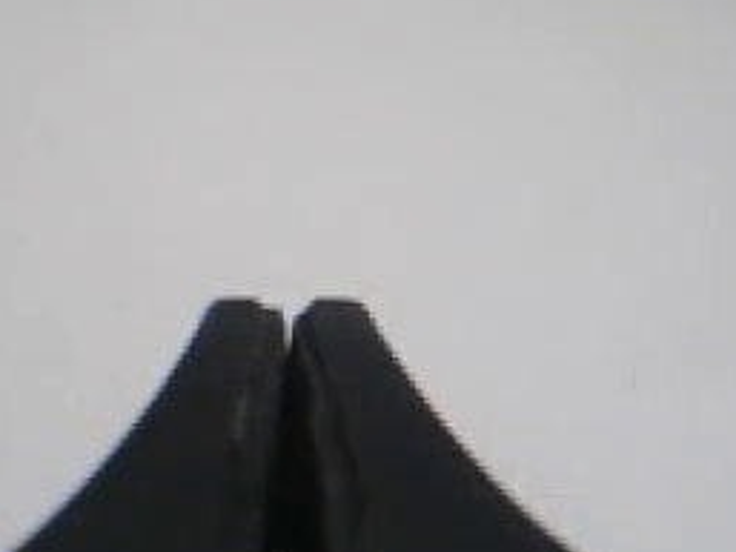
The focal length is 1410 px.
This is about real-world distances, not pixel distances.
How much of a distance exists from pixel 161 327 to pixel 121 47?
0.193 metres

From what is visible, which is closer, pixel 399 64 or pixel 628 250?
pixel 628 250

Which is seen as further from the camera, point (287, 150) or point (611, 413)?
point (287, 150)

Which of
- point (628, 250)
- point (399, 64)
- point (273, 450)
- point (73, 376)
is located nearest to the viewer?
point (273, 450)

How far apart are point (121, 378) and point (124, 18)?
0.241 meters

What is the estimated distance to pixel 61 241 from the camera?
477mm

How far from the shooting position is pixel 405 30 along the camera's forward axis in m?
0.616

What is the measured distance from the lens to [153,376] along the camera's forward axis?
0.425 meters

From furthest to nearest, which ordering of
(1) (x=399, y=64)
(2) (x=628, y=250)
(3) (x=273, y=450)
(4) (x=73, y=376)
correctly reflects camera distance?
(1) (x=399, y=64) → (2) (x=628, y=250) → (4) (x=73, y=376) → (3) (x=273, y=450)

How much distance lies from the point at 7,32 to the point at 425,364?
27.2 cm

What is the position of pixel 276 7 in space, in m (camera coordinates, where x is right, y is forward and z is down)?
(-0.041, 0.629, -0.121)

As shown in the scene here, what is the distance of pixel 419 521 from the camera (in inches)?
3.28

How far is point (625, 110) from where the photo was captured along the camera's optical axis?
566mm

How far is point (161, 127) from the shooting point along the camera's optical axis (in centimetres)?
54.0

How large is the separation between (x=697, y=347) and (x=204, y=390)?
0.368 meters

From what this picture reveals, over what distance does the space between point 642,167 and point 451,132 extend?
0.072 m

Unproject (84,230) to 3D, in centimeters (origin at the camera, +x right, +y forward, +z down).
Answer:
(-9.7, 48.2, -1.5)

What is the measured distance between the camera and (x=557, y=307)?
0.461m

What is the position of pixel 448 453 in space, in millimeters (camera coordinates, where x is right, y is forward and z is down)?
(5, 93, 11)

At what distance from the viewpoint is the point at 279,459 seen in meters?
0.099

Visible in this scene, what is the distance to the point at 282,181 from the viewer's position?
1.682 ft
